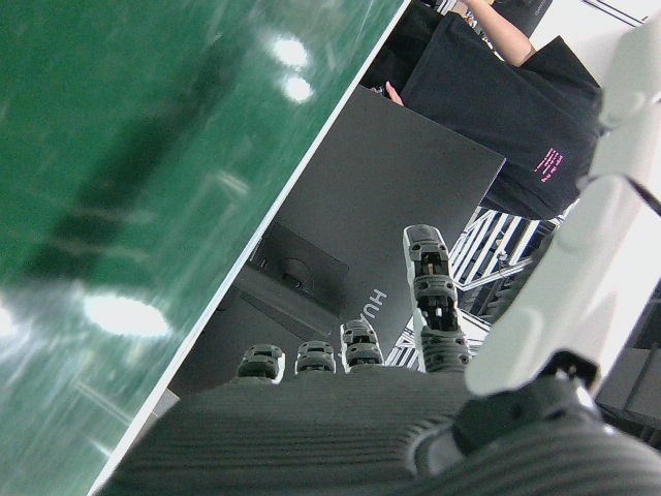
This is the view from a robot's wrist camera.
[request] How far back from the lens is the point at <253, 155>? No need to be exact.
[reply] Around 21 cm
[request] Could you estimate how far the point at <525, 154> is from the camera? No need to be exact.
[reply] Around 128 cm
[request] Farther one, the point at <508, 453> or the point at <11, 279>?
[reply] The point at <11, 279>
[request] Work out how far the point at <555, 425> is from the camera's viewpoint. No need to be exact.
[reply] Around 6 cm
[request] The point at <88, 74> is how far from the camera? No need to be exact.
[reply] Around 10 cm
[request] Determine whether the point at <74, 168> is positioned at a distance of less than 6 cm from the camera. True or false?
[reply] False
